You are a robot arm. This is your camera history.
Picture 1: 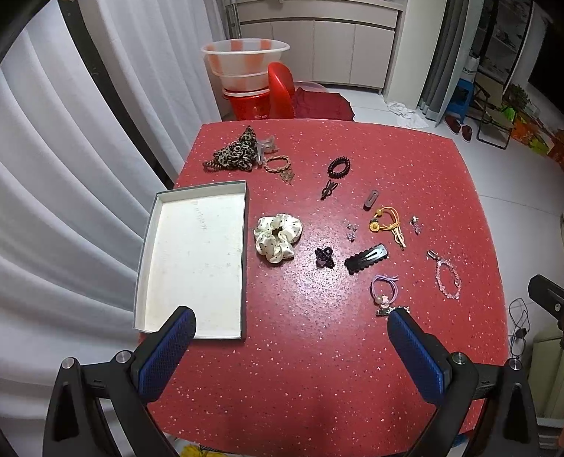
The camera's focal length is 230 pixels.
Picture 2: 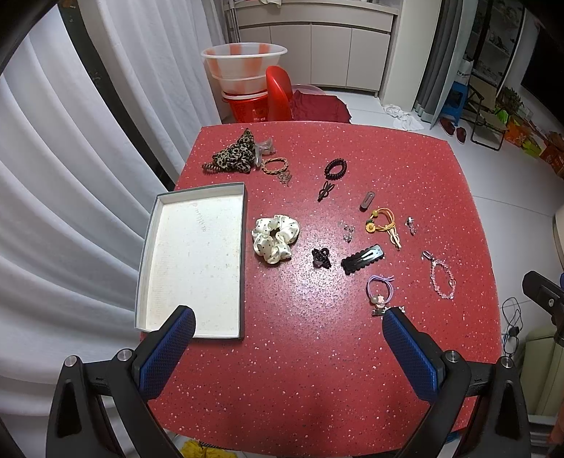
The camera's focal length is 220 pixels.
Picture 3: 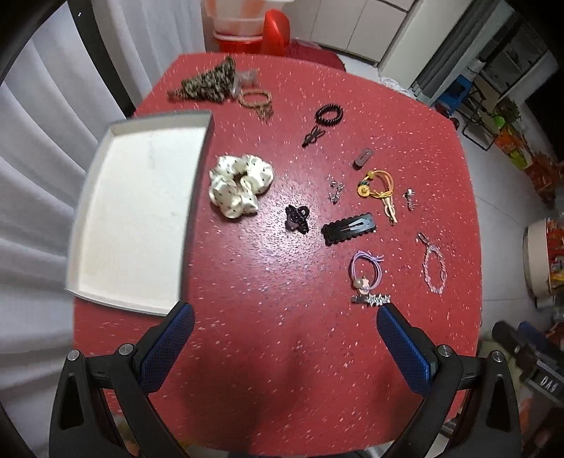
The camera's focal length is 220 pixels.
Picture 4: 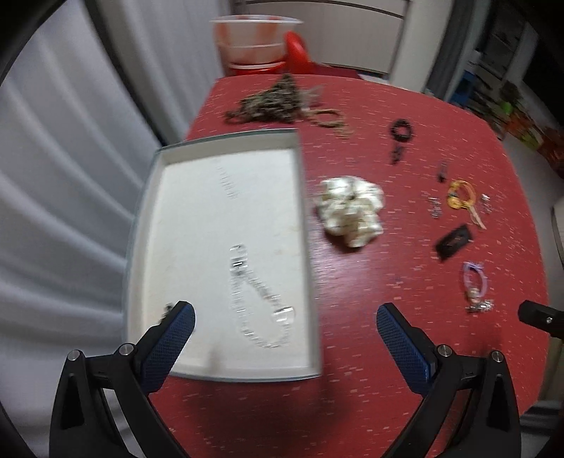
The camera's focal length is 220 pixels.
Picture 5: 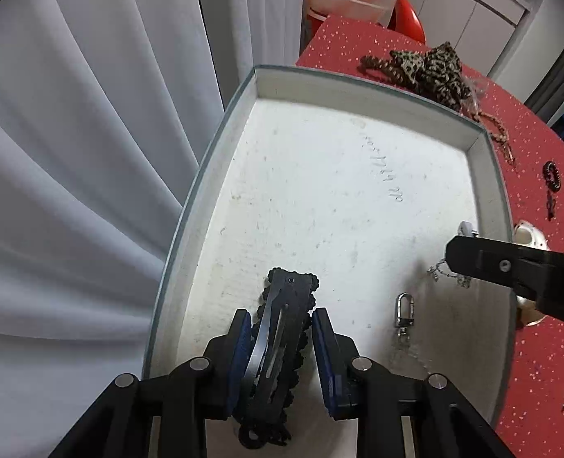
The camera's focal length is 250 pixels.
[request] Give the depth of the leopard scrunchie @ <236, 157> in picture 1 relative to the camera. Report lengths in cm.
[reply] 48.0 cm
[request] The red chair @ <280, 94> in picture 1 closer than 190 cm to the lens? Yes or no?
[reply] Yes
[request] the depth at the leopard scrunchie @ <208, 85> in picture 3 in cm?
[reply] 29.3 cm
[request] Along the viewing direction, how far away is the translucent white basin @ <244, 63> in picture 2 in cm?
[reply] 85.8 cm
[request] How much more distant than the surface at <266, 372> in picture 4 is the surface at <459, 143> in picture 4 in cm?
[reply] 12.4 cm
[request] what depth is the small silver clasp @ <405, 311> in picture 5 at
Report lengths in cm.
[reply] 13.5 cm
